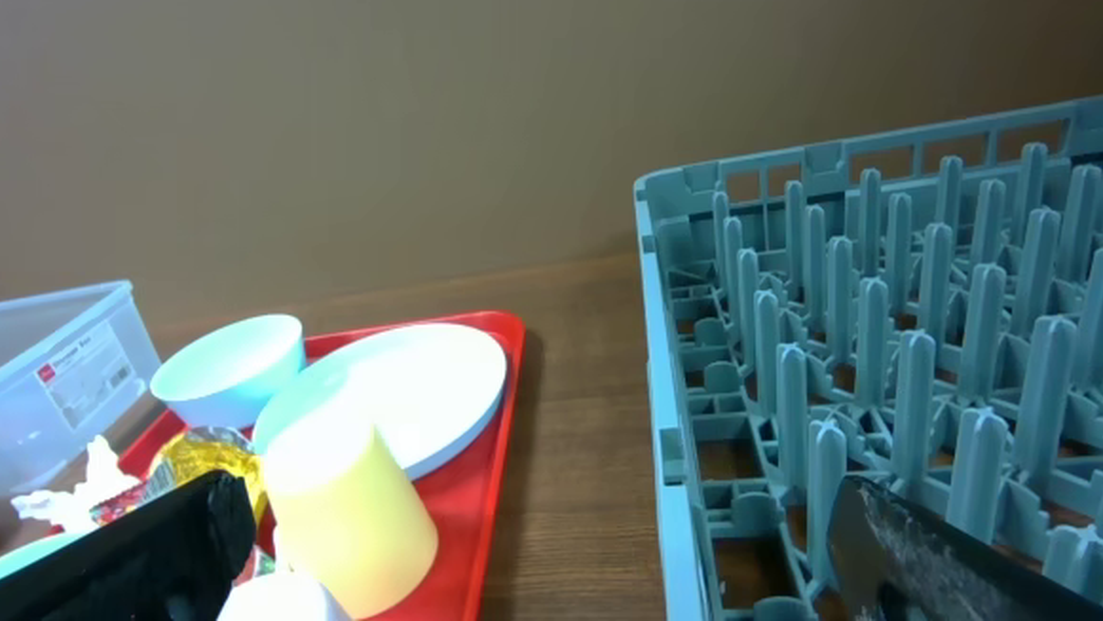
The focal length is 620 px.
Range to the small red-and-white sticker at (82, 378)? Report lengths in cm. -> 49.6
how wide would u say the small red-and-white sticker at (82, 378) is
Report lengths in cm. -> 7.0
